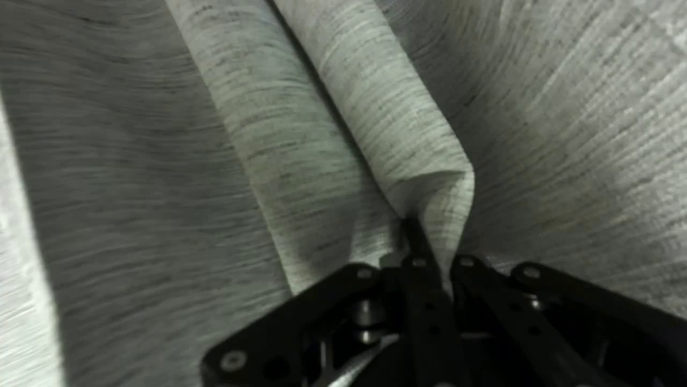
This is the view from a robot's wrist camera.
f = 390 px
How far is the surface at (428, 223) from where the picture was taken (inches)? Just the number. 5.8
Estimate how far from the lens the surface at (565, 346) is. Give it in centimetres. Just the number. 8.1
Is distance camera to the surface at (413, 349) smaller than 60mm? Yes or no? No
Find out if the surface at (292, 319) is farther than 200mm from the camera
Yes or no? No
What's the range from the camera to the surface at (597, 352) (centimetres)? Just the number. 10.3
